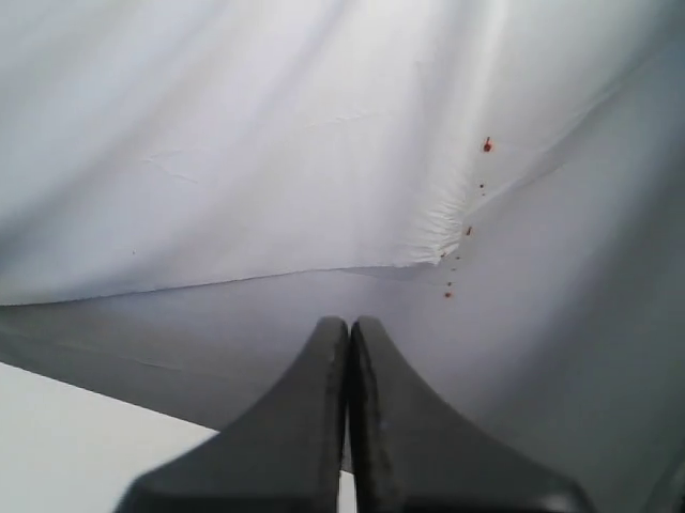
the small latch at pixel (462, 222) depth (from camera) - Not in view
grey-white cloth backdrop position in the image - (269, 138)
